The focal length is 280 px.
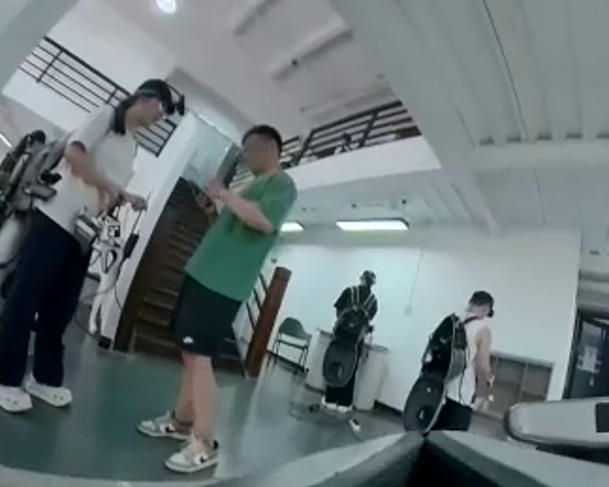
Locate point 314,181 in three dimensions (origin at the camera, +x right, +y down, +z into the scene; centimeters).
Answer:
(11.1, -78.5, 374.9)

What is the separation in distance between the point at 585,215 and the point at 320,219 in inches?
160.49

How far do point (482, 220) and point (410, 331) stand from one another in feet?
5.457

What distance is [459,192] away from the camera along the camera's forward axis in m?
2.779

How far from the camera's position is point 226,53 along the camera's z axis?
679.1 centimetres

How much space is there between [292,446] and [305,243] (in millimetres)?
4168

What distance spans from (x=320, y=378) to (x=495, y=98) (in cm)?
339.7

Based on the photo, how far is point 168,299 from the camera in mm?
2875

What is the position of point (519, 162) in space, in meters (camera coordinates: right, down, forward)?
(1.583, -0.710, 1.777)

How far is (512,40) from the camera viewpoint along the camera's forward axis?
1.250 metres

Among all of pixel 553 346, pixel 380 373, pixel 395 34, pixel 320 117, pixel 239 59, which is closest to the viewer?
pixel 395 34

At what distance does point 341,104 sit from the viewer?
7.205 m

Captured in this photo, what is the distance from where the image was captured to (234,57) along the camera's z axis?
6.923 m

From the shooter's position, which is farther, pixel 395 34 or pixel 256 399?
pixel 256 399

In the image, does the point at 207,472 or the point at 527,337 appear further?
the point at 527,337

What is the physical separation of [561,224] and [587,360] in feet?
10.098

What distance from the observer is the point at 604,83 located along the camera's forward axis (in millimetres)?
1022

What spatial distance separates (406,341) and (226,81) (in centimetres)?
711.1

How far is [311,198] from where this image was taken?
4211 millimetres

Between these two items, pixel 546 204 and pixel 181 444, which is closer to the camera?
pixel 181 444

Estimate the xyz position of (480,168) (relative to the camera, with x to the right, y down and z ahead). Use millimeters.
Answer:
(1402, -693, 2076)

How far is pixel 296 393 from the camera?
9.564 ft

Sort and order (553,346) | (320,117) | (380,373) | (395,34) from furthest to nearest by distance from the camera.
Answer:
1. (320,117)
2. (380,373)
3. (553,346)
4. (395,34)
